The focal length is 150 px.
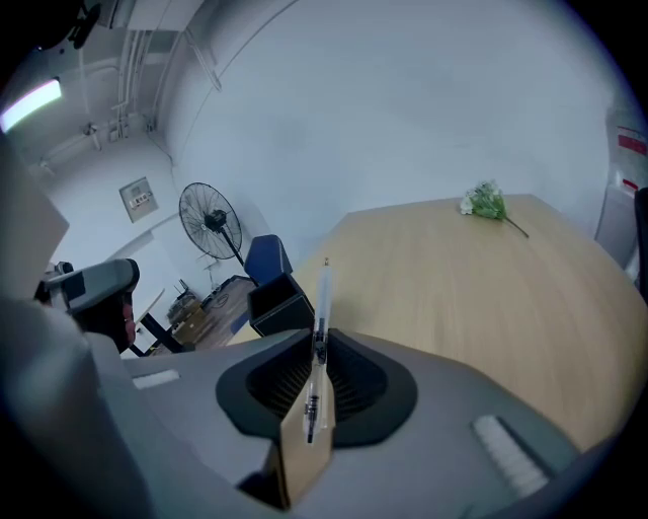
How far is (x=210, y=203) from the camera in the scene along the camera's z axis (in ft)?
4.13

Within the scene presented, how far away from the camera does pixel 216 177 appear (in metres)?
1.33

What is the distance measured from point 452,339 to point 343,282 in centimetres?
26.6

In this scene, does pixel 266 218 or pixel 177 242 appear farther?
pixel 177 242

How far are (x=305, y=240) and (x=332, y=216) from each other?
13.46 inches

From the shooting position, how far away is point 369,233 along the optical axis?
579 millimetres

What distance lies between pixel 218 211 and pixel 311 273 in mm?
1343

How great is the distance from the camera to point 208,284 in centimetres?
224.8

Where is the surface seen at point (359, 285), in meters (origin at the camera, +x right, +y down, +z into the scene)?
(0.096, 0.068, 0.361)

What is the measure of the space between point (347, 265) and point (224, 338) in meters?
1.70

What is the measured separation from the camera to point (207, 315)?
6.103 feet

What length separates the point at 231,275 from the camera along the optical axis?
2533 mm

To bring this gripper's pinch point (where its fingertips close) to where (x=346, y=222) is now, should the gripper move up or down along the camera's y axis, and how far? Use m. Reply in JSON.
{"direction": "up", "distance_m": 0.234}

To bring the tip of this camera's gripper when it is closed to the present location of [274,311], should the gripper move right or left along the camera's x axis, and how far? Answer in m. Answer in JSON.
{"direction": "left", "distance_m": 0.054}

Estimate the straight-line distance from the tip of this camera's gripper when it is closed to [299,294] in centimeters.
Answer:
10.6

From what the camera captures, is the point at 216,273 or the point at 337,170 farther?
the point at 216,273

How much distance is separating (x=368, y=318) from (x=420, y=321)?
9.6 cm

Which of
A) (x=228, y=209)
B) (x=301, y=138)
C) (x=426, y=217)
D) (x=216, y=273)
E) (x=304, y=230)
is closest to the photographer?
(x=426, y=217)

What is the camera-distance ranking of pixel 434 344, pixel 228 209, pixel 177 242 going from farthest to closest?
pixel 177 242 > pixel 228 209 > pixel 434 344

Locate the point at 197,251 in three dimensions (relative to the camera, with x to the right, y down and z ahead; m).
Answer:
(-2.017, -0.087, 2.143)

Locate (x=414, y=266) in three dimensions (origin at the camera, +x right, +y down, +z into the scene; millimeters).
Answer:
(232, 22, 343)

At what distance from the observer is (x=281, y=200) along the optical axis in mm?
1109

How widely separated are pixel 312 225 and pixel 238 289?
1775 mm

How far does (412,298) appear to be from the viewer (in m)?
0.27

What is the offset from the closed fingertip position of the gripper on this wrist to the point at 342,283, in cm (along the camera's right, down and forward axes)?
(6.5, 1.5, 28.5)

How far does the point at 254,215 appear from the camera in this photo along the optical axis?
1.35 m

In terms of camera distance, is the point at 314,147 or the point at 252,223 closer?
the point at 314,147
